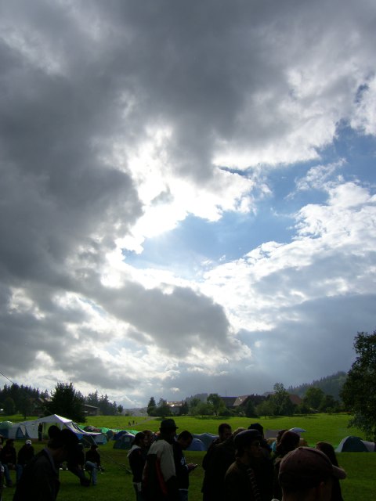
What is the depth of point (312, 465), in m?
1.442
